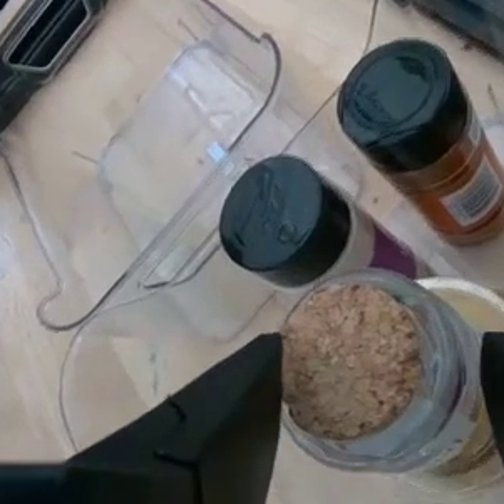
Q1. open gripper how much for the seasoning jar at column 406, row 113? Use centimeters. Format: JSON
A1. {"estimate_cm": 4.2}

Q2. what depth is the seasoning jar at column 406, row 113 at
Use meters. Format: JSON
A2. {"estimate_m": 0.187}

